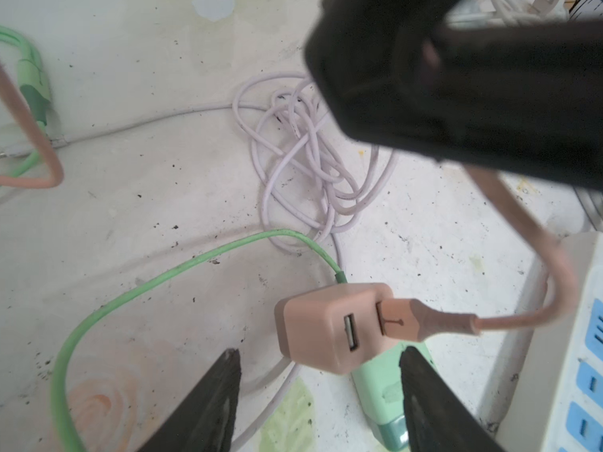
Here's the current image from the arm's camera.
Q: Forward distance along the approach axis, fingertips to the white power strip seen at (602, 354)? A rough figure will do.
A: approx. 0.05 m
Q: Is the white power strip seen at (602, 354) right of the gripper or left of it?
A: right
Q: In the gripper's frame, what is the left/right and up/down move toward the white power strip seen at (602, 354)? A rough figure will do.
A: 0.17 m to the right / 0.06 m down
